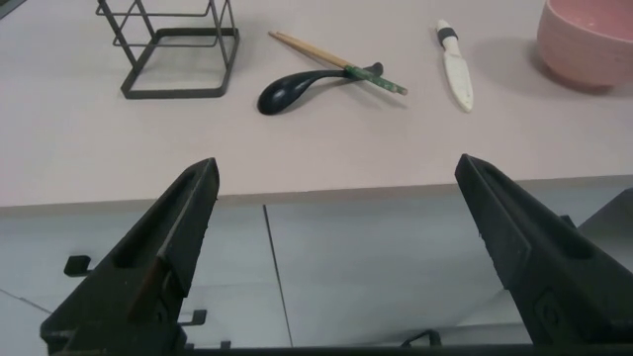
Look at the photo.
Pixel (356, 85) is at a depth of 14.7in.
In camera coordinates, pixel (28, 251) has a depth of 13.0in.
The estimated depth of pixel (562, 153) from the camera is 12.2in.
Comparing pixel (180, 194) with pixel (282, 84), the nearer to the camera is pixel (180, 194).
